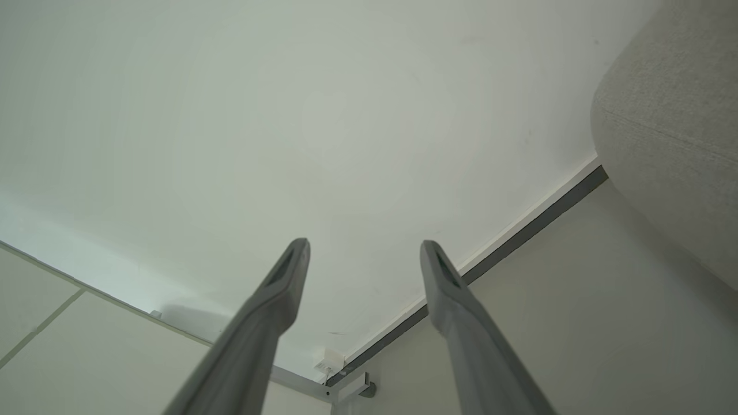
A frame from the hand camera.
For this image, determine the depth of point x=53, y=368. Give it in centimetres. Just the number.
61
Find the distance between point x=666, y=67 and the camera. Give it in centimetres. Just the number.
23
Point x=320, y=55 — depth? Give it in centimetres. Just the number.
52
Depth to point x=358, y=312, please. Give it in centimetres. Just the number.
93
